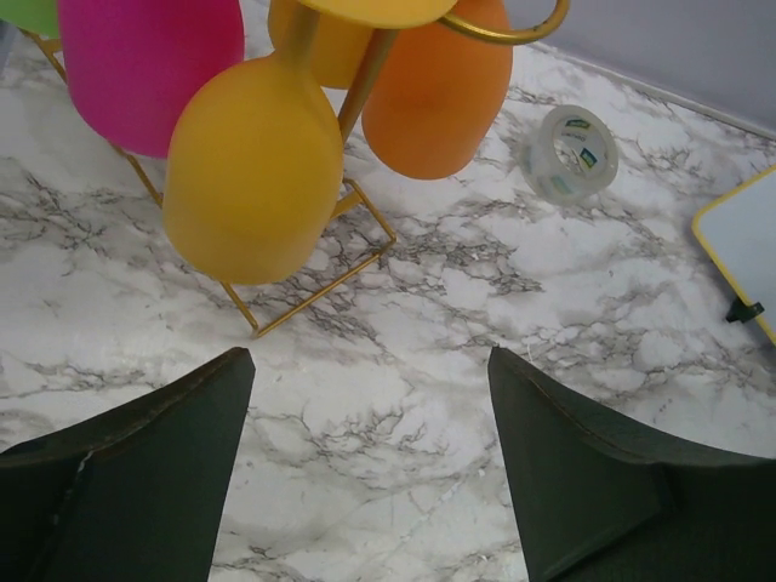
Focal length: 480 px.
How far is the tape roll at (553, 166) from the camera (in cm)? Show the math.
Real size: about 11.3 cm
Edge pixels: (536, 192), (603, 125)
Size in the image = sqrt((603 - 536)^2 + (192 - 125)^2) = 95 px
Depth = focal length * real size / size in the image = 480 * 11.3 / 95 = 57.1 cm
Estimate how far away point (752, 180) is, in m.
0.578
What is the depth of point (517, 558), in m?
0.460
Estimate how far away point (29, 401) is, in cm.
36.1
